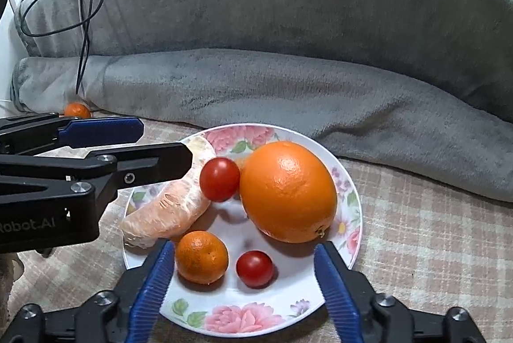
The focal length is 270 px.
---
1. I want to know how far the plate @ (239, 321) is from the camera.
~14.8 cm
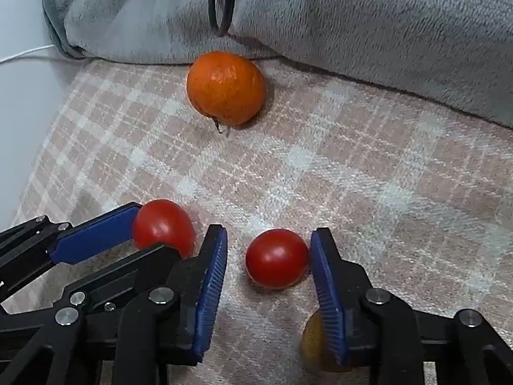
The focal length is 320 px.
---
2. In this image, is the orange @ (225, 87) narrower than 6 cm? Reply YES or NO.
YES
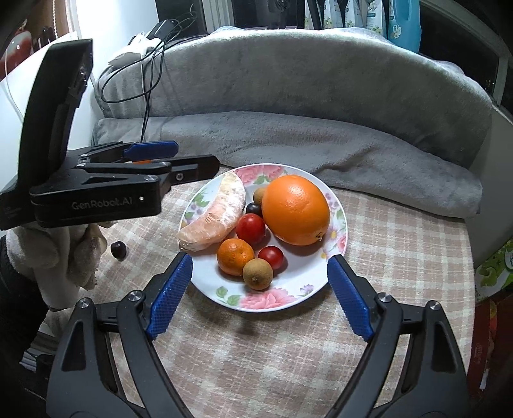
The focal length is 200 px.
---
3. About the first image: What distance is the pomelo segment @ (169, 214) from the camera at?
~19.3 cm
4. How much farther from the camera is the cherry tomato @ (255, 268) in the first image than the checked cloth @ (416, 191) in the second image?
5.1 cm
